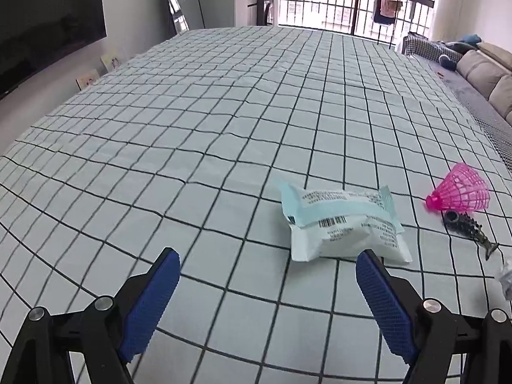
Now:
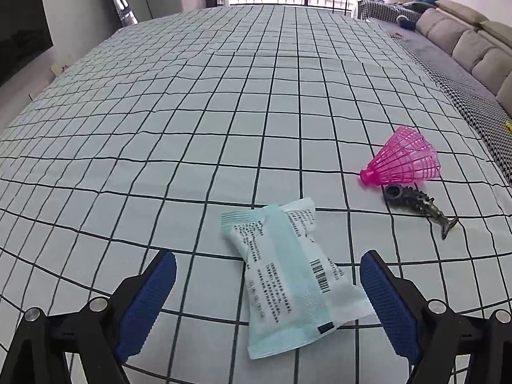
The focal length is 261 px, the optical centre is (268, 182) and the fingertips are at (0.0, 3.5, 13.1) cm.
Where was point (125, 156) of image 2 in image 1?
[211, 152]
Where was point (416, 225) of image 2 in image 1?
[466, 246]
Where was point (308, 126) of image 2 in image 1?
[380, 153]
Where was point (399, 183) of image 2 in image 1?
[456, 210]
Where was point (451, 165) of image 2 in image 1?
[493, 201]
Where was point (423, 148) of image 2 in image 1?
[477, 182]
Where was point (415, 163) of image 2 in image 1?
[470, 194]
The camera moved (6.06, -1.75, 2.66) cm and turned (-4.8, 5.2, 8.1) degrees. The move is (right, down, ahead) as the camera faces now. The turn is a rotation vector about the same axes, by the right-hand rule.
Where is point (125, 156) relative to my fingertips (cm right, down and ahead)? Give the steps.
In image 1: (211, 152)
Lens distortion: too large to triangulate
Estimated depth ≈ 25.2 cm
Right of the camera ≈ -15.6 cm
Down from the camera ≈ -2.8 cm
Offset = (right, down, depth) − fingertips = (-15.6, -2.8, 25.2) − (0.0, 3.5, 13.1) = (-15.6, -6.3, 12.1) cm
Is that point where the fingertips would close? no
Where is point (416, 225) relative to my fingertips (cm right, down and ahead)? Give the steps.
In image 1: (466, 246)
Lens distortion: too large to triangulate
Estimated depth ≈ 19.6 cm
Right of the camera ≈ 12.6 cm
Down from the camera ≈ 3.7 cm
Offset = (right, down, depth) − fingertips = (12.6, 3.7, 19.6) − (0.0, 3.5, 13.1) = (12.6, 0.2, 6.5) cm
Is that point where the fingertips would close? no
